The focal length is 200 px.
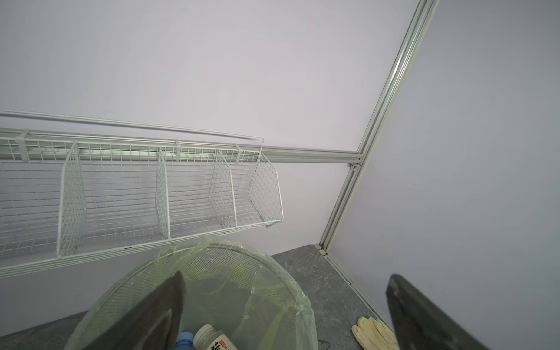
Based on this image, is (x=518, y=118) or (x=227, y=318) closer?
(x=227, y=318)

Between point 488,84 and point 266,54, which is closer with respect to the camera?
point 266,54

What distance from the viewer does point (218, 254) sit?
14.00 inches

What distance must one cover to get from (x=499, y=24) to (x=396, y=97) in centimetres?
25.6

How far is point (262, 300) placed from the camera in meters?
0.35

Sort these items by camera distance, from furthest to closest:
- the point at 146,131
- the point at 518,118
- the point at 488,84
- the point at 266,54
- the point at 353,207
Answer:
the point at 353,207
the point at 488,84
the point at 518,118
the point at 266,54
the point at 146,131

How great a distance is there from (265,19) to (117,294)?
1.565 ft

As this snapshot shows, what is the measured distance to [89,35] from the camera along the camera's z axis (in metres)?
0.29

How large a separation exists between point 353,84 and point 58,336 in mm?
882

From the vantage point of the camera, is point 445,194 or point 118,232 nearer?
point 118,232

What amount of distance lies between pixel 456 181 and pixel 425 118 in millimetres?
189

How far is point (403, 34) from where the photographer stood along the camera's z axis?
0.61 m

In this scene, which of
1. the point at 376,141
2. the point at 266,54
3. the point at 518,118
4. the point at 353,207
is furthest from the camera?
the point at 353,207

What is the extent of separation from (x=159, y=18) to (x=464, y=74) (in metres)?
0.71

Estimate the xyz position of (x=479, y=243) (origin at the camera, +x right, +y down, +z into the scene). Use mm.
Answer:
(510, 162, 520)

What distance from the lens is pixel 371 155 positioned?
74.6 cm

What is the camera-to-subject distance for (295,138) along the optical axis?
0.57 meters

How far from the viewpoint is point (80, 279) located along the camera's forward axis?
1.429 feet

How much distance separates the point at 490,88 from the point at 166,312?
748 millimetres

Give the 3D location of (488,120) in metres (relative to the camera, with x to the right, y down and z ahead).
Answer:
(0.520, -0.127, 0.504)

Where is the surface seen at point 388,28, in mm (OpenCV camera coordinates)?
(307, -388, 572)

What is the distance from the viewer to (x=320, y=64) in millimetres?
508

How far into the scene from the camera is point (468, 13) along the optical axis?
528mm
